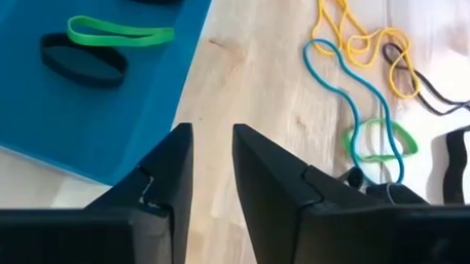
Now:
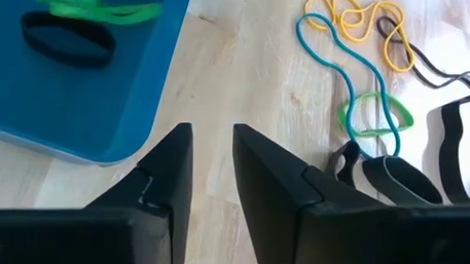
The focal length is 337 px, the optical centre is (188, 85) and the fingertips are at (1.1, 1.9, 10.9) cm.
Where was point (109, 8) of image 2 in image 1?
[123, 31]
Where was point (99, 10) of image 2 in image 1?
[114, 33]
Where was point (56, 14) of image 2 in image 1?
[72, 36]
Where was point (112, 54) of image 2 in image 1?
[124, 76]
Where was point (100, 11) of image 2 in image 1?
[115, 34]
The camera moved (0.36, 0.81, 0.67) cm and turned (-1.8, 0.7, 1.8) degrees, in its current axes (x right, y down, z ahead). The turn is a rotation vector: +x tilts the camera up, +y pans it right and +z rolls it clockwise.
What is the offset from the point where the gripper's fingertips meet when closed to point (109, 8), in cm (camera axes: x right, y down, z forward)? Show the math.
Same point in image 1: (123, 31)
Lens distortion: small
Without the rotation = (123, 31) rotated by (1.8, -0.7, -1.8) degrees = (117, 22)
Disparity in y = 22 - 8 = 14 px
Pixels from centre = 22 - 85 = -63 px
Depth = (focal length * move down - pixels from centre * move ahead) / disparity = (337 * 0.81 - (-63) * 0.67) / 14 = (272.97 - (-42.21)) / 14 = 315.18 / 14 = 22.5 cm
Right of the camera = (x - centre x) * depth / focal length = (109 - 188) * 22.5 / 337 = -5.3 cm
Down from the camera = (y - centre y) * depth / focal length = (8 - 85) * 22.5 / 337 = -5.1 cm
From the fingertips = (right, down, depth) - fingertips = (-5.3, -5.1, 22.5) - (1.1, 1.9, 10.9) = (-6.4, -7.0, 11.6) cm
Is that point where the fingertips would close? no
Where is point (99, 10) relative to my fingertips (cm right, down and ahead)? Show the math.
Same point in image 1: (114, 33)
Lens distortion: small
Without the rotation = (114, 33) rotated by (1.8, -0.7, -1.8) degrees = (107, 24)
Disparity in y = 24 - 10 = 14 px
Pixels from centre = 24 - 85 = -61 px
Depth = (focal length * move down - pixels from centre * move ahead) / disparity = (337 * 0.81 - (-61) * 0.67) / 14 = (272.97 - (-40.87)) / 14 = 313.84 / 14 = 22.4 cm
Right of the camera = (x - centre x) * depth / focal length = (99 - 188) * 22.4 / 337 = -5.9 cm
Down from the camera = (y - centre y) * depth / focal length = (10 - 85) * 22.4 / 337 = -5.0 cm
From the fingertips = (right, down, depth) - fingertips = (-5.9, -5.0, 22.4) - (1.1, 1.9, 10.9) = (-7.0, -6.9, 11.5) cm
Is that point where the fingertips would close? no
